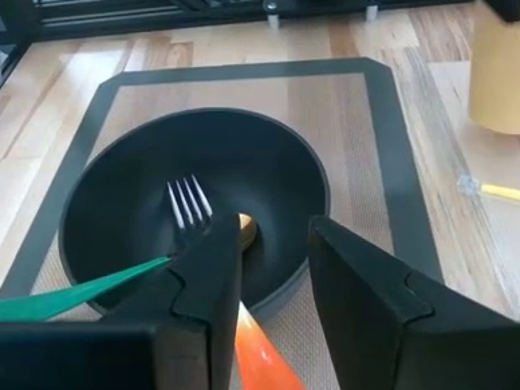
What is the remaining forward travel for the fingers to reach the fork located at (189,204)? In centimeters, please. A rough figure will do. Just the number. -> 17
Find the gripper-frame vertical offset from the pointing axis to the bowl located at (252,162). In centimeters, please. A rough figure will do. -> 5 down
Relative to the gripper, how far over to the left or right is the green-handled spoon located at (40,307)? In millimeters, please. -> 96 left
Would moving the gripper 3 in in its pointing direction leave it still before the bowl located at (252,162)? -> Yes
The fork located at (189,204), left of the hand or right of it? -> left
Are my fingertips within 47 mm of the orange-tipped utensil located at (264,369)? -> No
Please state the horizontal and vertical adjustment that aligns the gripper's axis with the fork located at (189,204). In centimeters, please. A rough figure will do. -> 4 left, 8 down
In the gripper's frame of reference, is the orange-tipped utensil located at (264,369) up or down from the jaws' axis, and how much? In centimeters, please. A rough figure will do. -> 7 down
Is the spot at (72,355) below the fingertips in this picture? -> Yes
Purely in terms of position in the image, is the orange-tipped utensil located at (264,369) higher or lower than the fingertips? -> Lower
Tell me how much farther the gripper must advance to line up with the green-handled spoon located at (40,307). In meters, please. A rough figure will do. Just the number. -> 0.06
